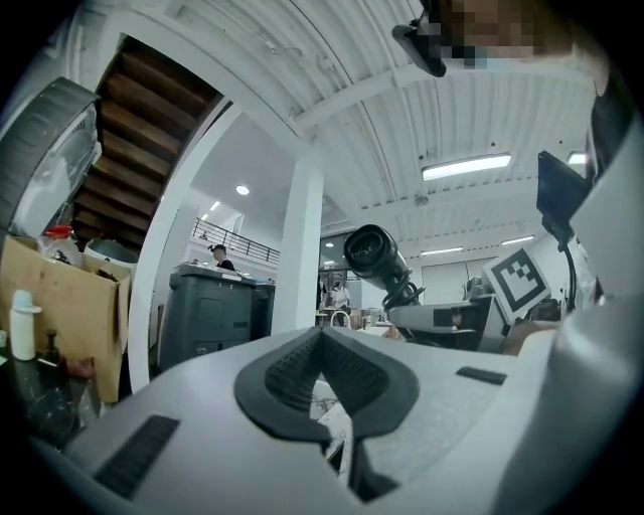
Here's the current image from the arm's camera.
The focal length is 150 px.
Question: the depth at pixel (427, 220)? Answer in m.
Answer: about 2.974 m

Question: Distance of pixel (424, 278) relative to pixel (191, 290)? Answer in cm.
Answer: about 612.5 cm

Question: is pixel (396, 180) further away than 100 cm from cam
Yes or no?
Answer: yes

